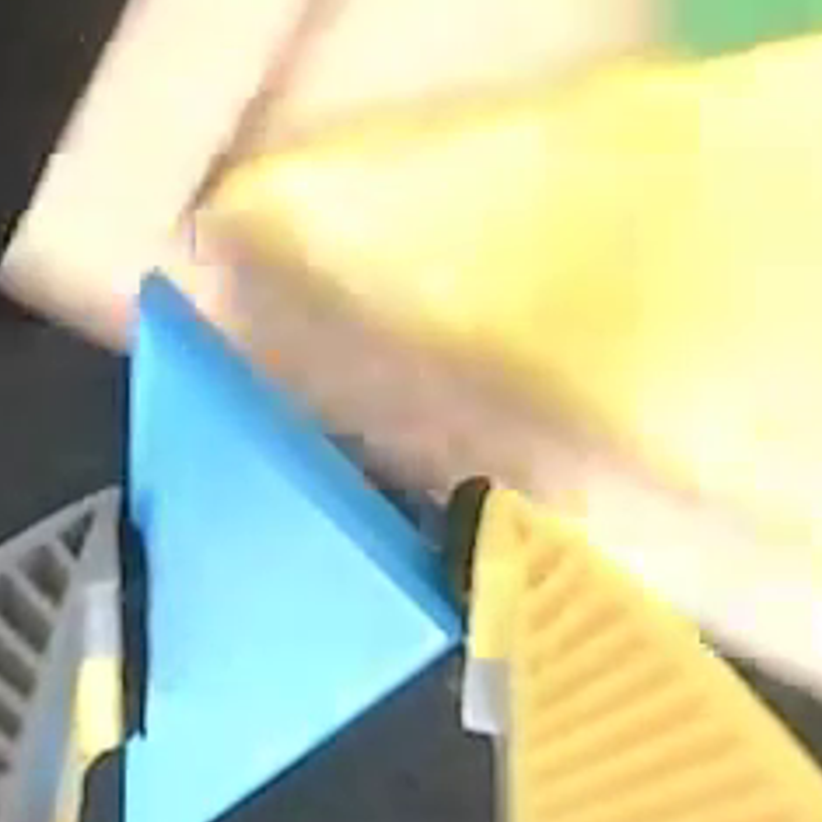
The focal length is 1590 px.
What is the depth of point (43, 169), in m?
0.12
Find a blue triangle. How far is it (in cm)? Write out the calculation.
Position in the image: (295, 603)
Edges: (143, 573), (437, 577)
Span in pixels = √((437 − 143)² + (577 − 573)²) = 294 px
True span ≈ 2.2 cm
Distance = focal length × true span ÷ span in pixels = 1590 × 2.2 ÷ 294 = 11.9 cm
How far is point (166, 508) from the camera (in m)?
0.12
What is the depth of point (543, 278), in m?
0.12
